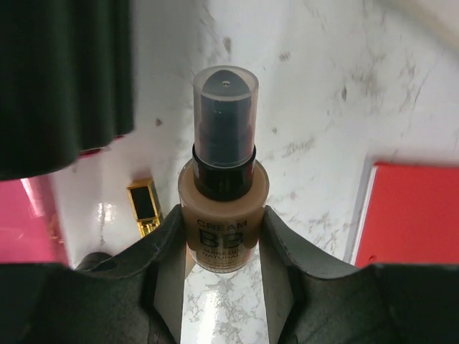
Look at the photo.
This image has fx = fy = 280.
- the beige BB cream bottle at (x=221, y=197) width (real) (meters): 0.034
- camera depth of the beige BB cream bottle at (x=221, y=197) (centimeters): 10.7
